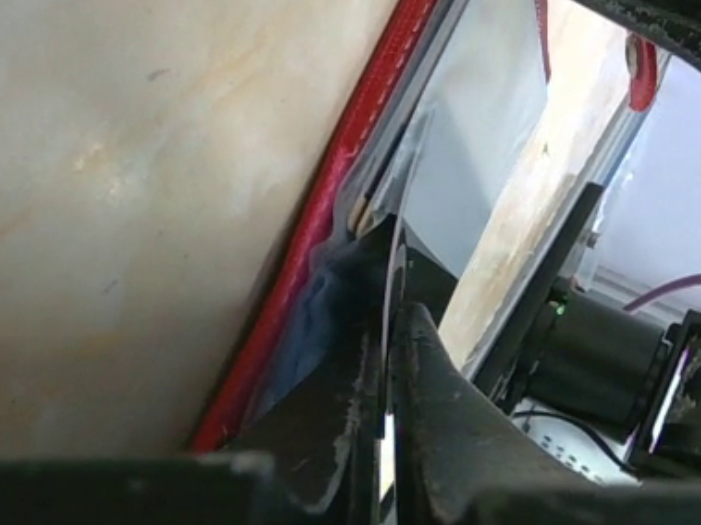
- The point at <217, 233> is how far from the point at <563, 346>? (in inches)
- Roughly 12.4 inches in a straight line.
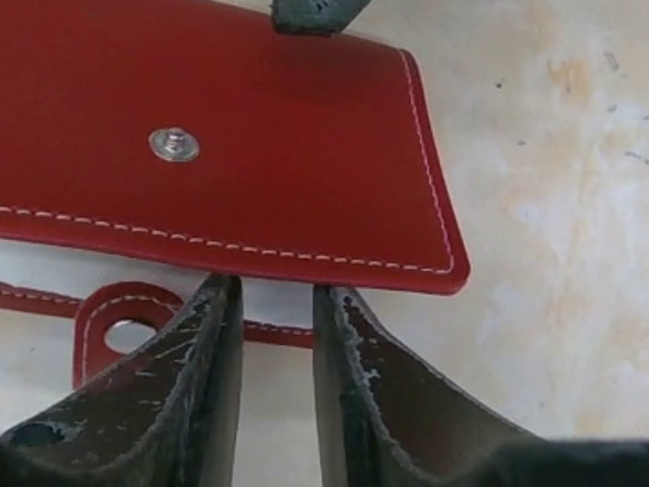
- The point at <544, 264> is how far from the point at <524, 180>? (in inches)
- Roughly 0.9 inches in a straight line.
